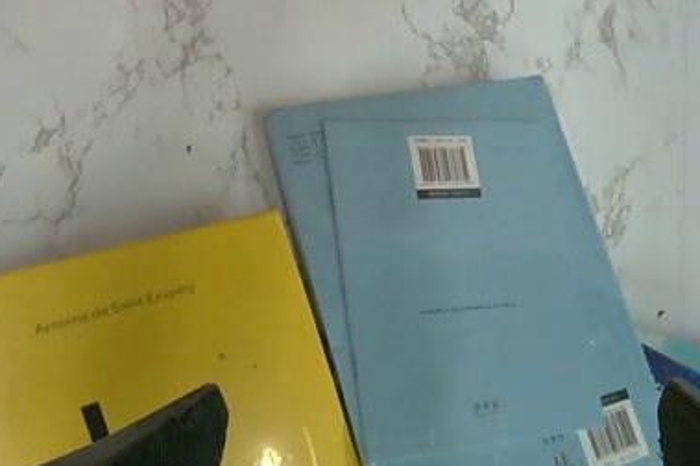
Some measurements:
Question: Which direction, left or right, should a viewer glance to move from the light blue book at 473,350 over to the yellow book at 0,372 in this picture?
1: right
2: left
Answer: 2: left

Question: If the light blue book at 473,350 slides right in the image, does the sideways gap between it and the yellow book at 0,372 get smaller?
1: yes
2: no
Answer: 2: no

